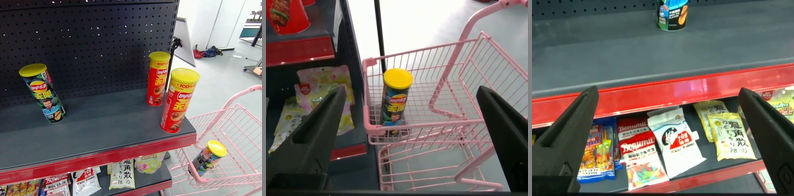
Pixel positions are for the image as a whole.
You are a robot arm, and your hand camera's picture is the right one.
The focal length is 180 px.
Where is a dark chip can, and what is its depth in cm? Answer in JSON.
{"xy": [672, 13], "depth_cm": 35.4}
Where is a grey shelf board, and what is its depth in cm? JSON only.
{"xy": [645, 52], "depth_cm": 31.7}
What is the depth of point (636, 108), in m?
0.265
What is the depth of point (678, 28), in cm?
37.9
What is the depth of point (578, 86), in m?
0.249
